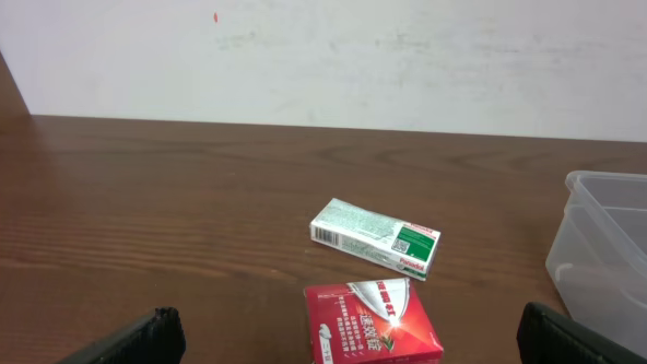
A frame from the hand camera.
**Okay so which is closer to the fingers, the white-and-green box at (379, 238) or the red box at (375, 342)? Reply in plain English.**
Closest is the red box.

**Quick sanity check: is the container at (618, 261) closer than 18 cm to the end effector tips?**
No.

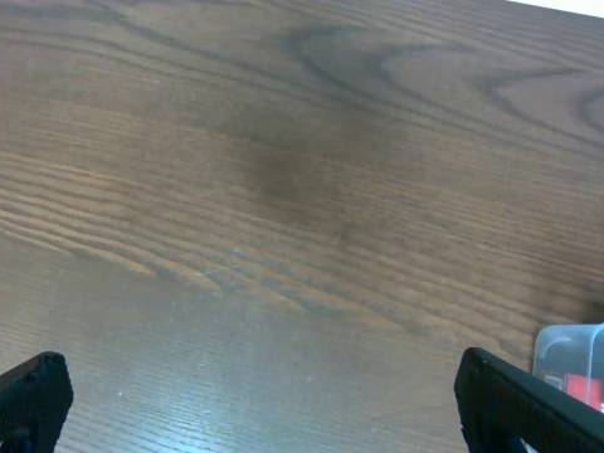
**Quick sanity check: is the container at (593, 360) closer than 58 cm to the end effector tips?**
Yes.

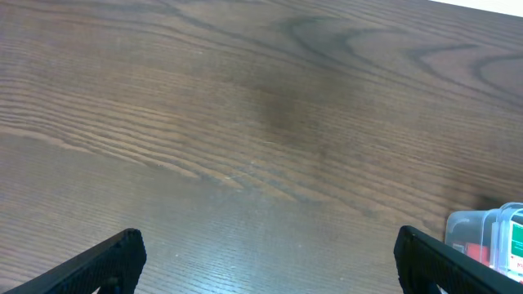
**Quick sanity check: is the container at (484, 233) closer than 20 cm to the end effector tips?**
No.

